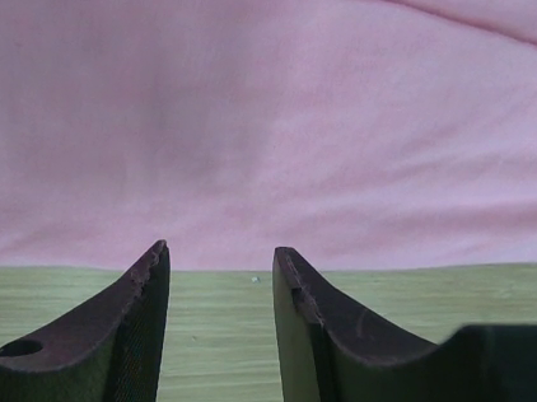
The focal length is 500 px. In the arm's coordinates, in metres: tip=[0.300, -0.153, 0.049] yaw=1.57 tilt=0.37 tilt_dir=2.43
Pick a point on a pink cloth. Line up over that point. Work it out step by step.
Pink cloth: at (382, 76)
Spot straight below the gripper: (198, 186)
Gap right in the picture ≈ 0.065 m
Gap up in the picture ≈ 0.036 m
Picture right, in the arm's axes = (cos(yaw), sin(yaw)) = (cos(1.57), sin(1.57)) = (0.001, 1.000)
Picture up, in the arm's axes = (-sin(yaw), cos(yaw)) = (-1.000, 0.001)
Move = gap right · picture right + gap up · picture up = 0.065 · (0.001, 1.000) + 0.036 · (-1.000, 0.001) = (-0.036, 0.065) m
Target = tip + move = (0.300, -0.153) + (-0.036, 0.065) = (0.264, -0.088) m
Distance to move = √((-0.036)² + 0.065²) = 0.074 m
Lined up to begin with (within 0.02 m)? 0.074 ≥ 0.02, so no
